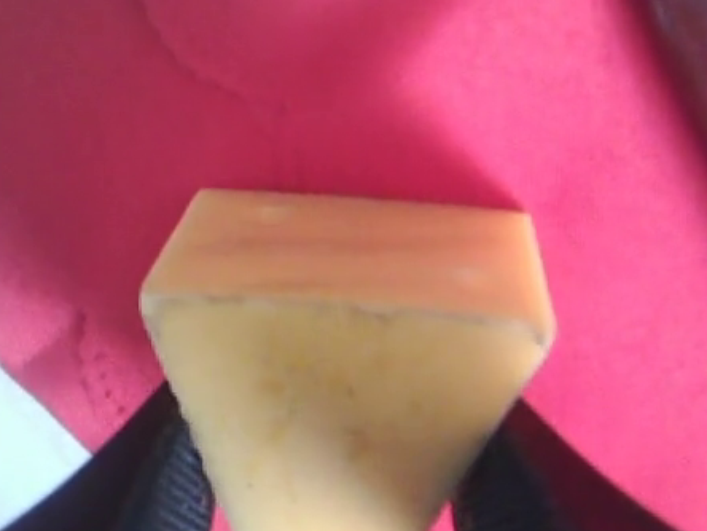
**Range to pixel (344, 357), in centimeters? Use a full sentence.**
Relative to the camera, pixel (344, 357) sits at a depth of 8.9 cm.

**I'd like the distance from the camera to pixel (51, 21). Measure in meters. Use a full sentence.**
Pixel (51, 21) has a depth from the camera of 0.115 m.

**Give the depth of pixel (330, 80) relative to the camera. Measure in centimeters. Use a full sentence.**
The range from the camera to pixel (330, 80) is 11.4 cm.

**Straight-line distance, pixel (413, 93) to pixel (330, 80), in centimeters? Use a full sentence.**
The vector from pixel (413, 93) to pixel (330, 80) has a length of 1.2 cm.

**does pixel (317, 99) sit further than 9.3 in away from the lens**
No

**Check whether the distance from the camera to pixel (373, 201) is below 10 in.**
Yes

